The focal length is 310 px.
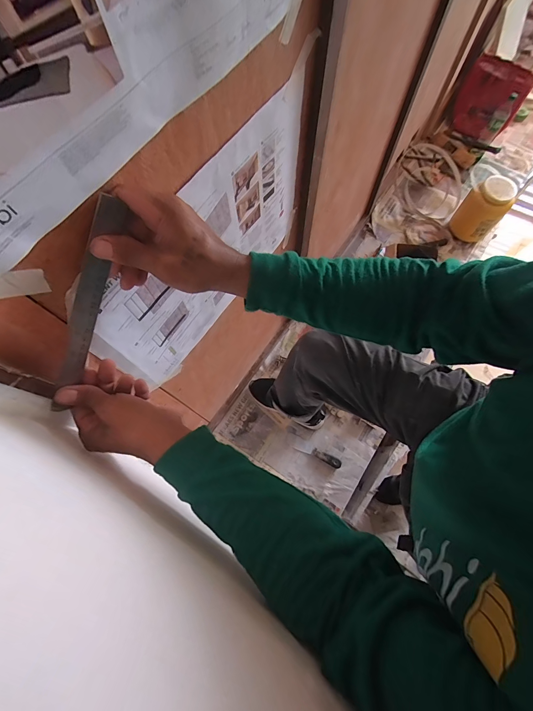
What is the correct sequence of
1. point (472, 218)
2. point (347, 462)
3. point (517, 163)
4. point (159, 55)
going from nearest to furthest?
point (159, 55) → point (347, 462) → point (472, 218) → point (517, 163)

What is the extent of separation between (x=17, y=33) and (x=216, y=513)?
374 mm

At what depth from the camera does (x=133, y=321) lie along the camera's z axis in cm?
42.7

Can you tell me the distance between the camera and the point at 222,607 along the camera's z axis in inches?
9.76

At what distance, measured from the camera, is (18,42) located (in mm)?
185

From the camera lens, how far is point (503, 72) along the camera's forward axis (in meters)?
1.178

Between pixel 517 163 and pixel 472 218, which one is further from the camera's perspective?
pixel 517 163

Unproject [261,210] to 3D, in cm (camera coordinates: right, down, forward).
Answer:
(-0.9, -26.2, 56.6)

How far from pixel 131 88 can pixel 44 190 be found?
110 millimetres

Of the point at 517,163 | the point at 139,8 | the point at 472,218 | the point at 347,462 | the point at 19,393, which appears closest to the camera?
the point at 139,8

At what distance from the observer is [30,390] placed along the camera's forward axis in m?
0.315

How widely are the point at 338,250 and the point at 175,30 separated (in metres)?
1.055

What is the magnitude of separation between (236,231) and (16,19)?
36.6 centimetres

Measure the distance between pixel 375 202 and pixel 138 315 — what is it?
4.300 feet

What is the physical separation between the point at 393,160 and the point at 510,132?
559mm

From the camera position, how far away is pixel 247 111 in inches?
15.65

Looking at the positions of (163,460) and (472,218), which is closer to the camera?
(163,460)

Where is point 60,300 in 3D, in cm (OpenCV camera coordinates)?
(-20.6, -5.5, 31.4)

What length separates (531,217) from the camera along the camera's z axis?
1.946m

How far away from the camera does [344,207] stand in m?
1.016

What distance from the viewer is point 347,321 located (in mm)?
358

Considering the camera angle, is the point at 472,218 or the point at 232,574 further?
the point at 472,218

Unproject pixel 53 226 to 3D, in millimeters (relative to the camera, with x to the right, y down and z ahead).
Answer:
(-180, -109, 265)
